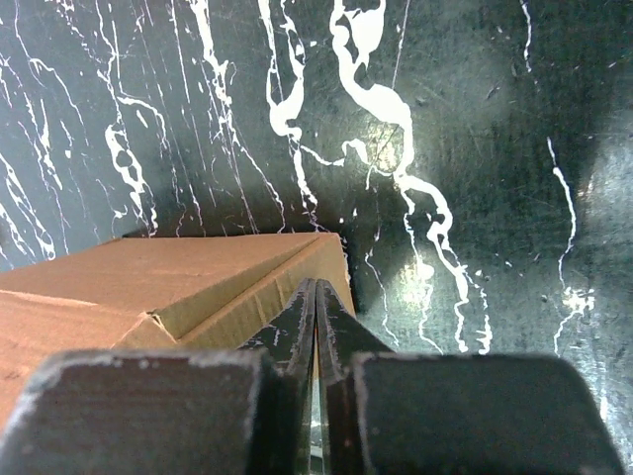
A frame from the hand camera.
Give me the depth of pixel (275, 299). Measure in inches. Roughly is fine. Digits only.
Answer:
5
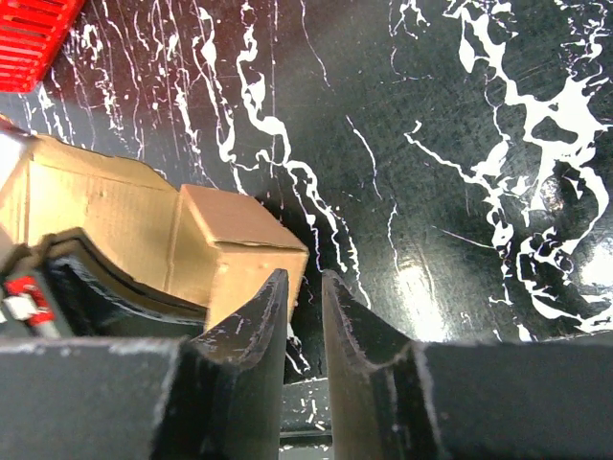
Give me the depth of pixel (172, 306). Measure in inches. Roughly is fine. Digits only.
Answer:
8
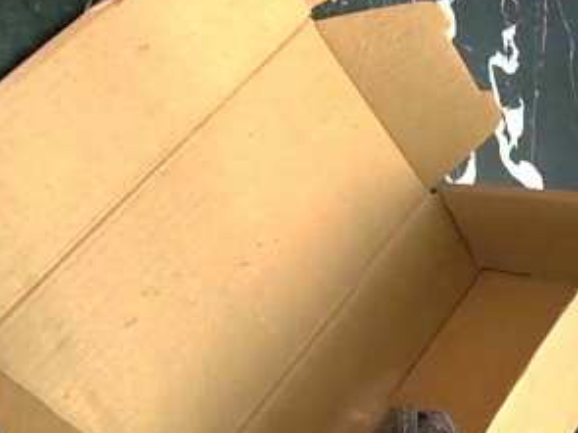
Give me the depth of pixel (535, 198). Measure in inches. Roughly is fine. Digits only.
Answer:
12
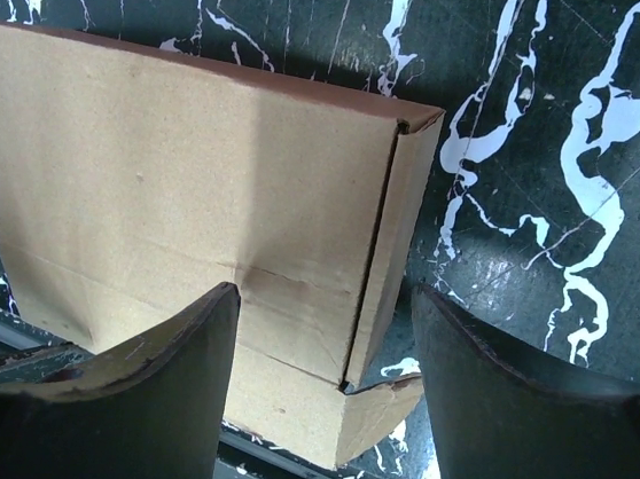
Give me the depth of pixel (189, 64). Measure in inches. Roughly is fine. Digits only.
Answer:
6
